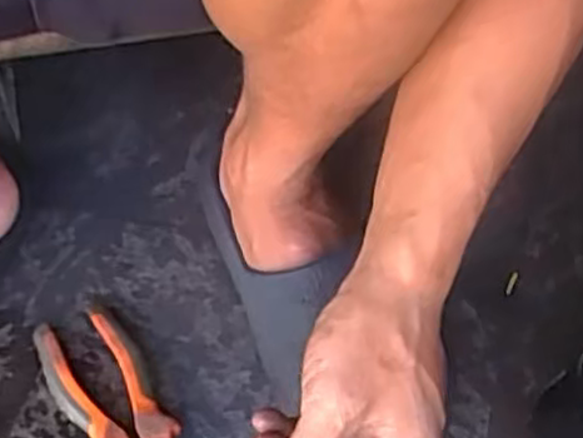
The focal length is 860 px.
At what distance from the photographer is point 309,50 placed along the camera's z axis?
0.406m

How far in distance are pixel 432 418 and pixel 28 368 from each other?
312mm

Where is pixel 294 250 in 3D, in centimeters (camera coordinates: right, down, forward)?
(0.3, 2.1, 54.5)

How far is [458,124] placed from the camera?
1.310ft

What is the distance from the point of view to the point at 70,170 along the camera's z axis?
67.8 centimetres

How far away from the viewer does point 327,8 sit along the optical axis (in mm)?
371

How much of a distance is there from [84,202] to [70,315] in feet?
0.313

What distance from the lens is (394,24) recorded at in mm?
373

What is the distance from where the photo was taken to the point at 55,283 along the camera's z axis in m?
0.621

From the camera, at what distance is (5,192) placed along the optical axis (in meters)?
0.606

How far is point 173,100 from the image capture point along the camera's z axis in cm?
70.7

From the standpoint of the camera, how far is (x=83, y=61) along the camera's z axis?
739 mm

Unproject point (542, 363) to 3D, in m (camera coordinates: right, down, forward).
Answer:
(0.172, 0.099, 0.571)

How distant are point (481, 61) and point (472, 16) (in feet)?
0.078

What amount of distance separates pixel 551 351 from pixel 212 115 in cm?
32.0

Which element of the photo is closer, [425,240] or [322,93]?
[425,240]

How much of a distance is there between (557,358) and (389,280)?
243 mm

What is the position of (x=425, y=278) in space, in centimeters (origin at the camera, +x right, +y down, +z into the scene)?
(6.1, 2.7, 38.4)

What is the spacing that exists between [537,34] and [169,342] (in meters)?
0.322
